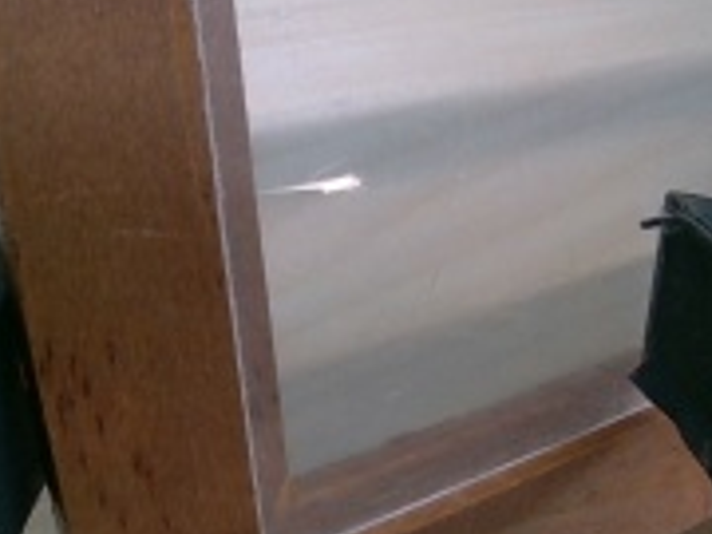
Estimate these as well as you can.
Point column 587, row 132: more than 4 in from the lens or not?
Yep
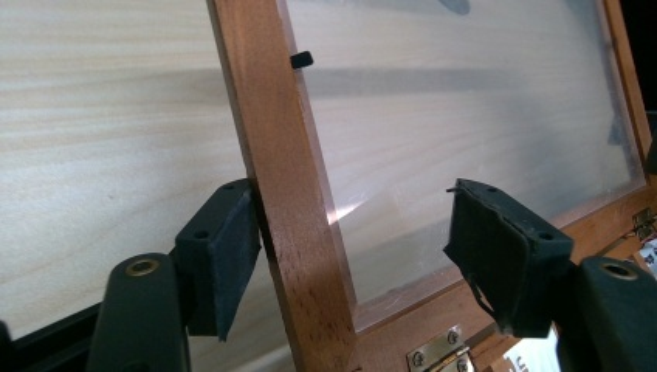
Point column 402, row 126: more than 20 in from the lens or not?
Nope
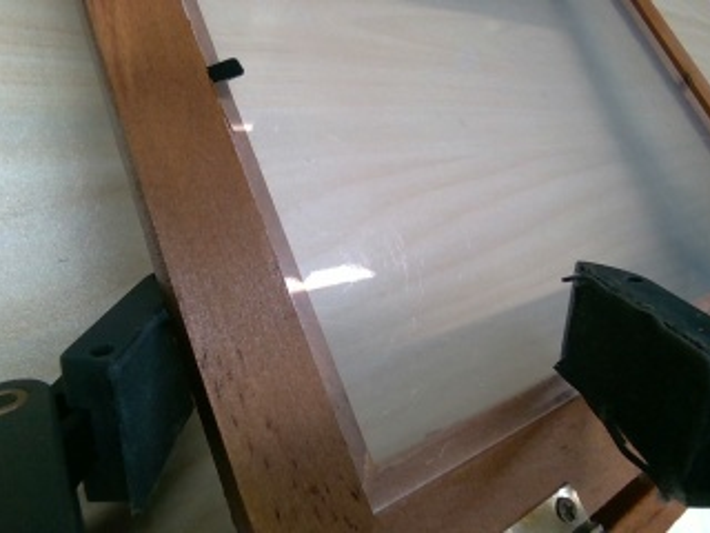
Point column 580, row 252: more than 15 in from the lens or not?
Nope
